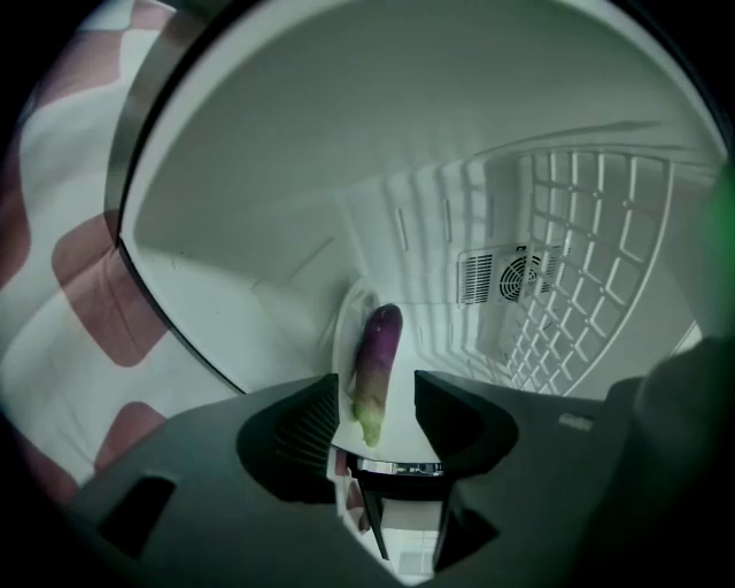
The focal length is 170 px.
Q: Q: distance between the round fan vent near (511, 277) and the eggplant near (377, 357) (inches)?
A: 9.3 inches
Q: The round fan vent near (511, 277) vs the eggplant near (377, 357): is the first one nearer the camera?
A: no
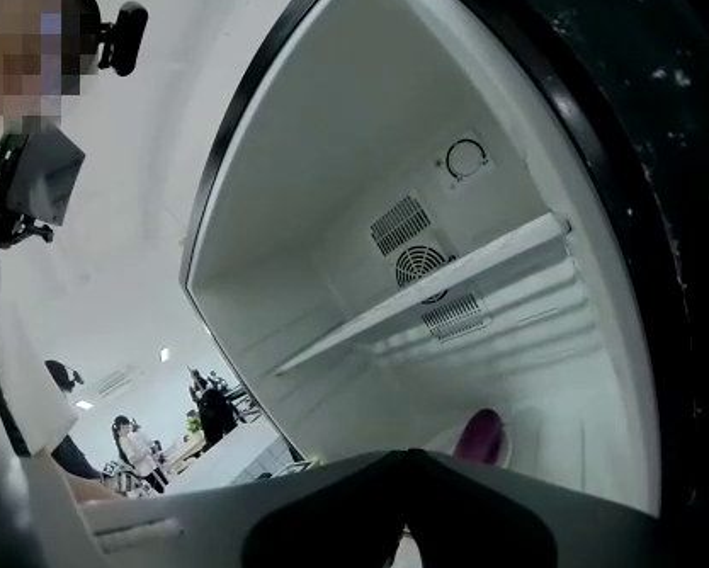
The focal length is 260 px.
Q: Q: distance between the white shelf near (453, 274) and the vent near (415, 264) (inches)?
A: 7.7 inches
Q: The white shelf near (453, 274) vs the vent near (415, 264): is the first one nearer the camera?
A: yes
